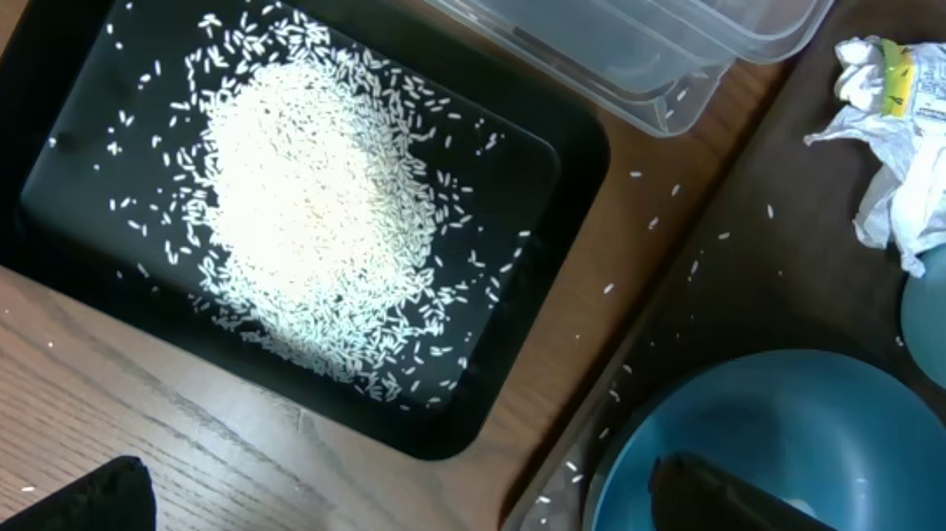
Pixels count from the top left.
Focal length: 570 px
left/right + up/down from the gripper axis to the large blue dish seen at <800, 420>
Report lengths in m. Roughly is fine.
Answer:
right: 0.23 m, down: 0.14 m
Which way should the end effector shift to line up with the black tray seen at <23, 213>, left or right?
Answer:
left
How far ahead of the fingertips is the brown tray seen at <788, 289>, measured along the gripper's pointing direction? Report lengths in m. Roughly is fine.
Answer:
about 0.22 m
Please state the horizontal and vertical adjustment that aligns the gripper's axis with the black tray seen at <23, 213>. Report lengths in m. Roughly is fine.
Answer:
left: 0.19 m, down: 0.02 m
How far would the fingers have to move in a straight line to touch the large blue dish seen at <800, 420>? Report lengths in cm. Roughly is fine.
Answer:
about 32 cm
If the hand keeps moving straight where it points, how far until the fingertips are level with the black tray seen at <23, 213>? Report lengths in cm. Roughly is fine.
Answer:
about 20 cm
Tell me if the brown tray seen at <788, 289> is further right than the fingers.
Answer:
yes
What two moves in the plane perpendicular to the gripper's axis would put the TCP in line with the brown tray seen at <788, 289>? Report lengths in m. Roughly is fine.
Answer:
right: 0.22 m, down: 0.07 m
